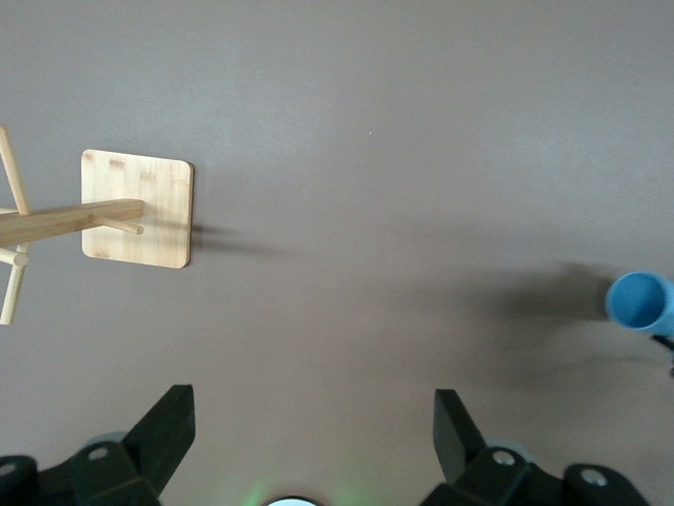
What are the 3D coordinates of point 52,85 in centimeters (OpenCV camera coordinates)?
(-40.9, -24.4, 57.5)

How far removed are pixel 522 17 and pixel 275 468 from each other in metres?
0.783

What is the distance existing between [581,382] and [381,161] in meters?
0.473

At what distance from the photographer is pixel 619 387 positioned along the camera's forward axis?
2.124ft

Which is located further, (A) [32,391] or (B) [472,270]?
(A) [32,391]

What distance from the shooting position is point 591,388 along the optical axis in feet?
2.127

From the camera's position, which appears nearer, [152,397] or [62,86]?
[62,86]

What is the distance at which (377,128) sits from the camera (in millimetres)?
576

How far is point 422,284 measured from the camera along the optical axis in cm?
62.0

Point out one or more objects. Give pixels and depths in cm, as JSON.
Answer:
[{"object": "cup", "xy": [641, 303], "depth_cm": 55.1}]

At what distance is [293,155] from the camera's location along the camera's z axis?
0.586 metres

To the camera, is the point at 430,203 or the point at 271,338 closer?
the point at 430,203

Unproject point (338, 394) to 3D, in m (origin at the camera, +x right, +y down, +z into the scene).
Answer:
(-0.003, 0.222, 0.661)

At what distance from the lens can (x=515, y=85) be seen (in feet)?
1.839

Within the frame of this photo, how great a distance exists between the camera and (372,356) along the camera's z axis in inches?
25.42

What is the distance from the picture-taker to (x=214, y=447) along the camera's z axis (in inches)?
27.00

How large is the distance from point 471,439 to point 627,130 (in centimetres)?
62.7

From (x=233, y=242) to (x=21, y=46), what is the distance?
1.295 ft
